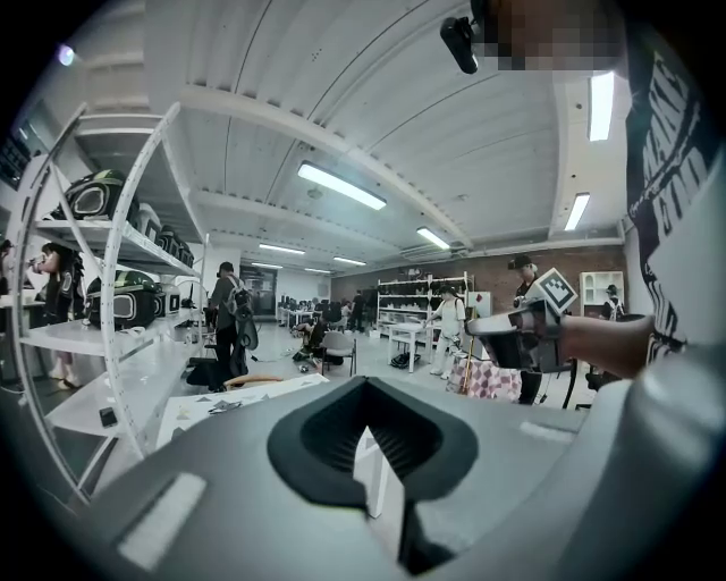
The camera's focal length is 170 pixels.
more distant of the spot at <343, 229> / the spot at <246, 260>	The spot at <246, 260>
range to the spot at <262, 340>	398 cm
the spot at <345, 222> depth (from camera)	356 cm
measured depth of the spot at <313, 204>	281 cm
